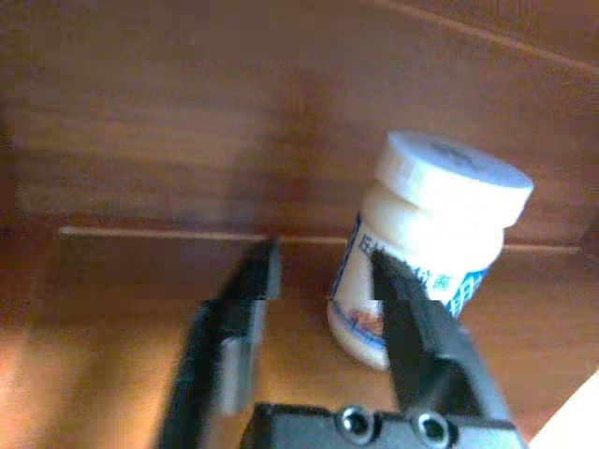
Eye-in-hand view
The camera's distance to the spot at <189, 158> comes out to 0.204 meters.
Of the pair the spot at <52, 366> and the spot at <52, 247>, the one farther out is the spot at <52, 247>.
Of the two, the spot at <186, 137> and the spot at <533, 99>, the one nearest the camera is the spot at <186, 137>.
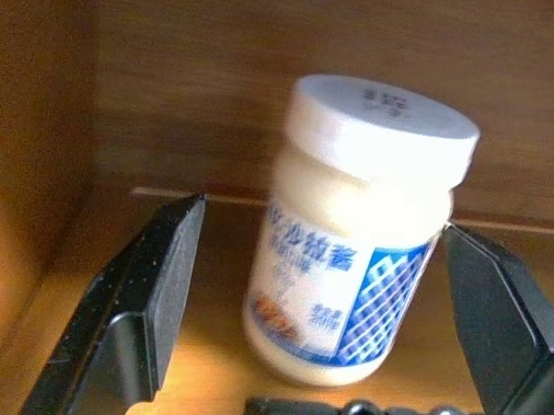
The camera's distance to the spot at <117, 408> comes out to 0.075 meters.
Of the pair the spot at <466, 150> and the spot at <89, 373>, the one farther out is the spot at <466, 150>.
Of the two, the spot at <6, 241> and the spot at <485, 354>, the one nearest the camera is the spot at <485, 354>.
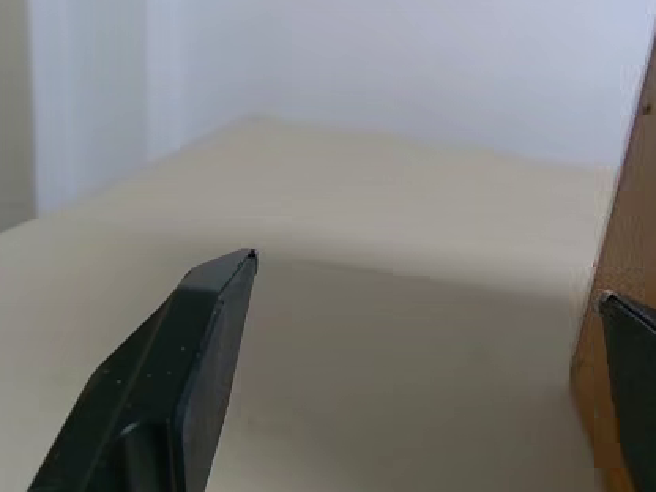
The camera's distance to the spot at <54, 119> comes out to 0.747 meters.
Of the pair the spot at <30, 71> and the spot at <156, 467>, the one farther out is the spot at <30, 71>.
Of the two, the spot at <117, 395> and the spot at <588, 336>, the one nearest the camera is the spot at <117, 395>.
